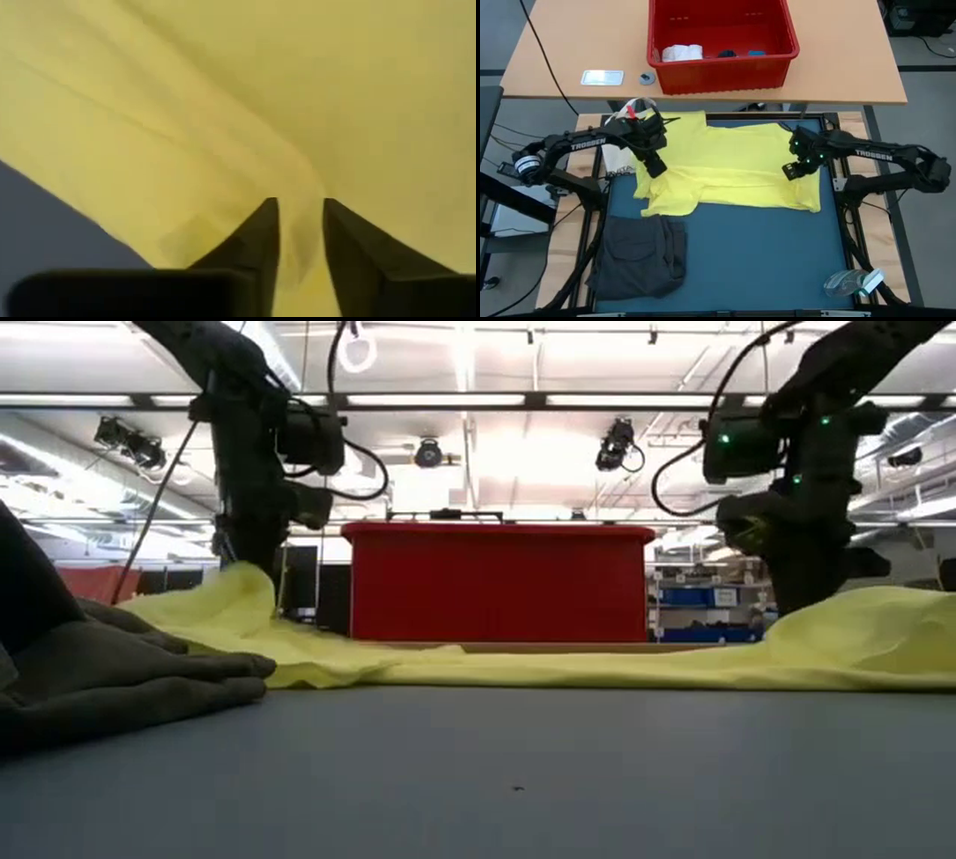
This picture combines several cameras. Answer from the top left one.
Q1. Along the tool's pointing axis, how far past the tip is the yellow cloth located at (297, 179)? Use millimetres. No need to be exact.
A1. 48

Q2. am I lined up on the yellow cloth located at (297, 179) to within 27 millimetres
Reply YES or NO.
A2. YES.

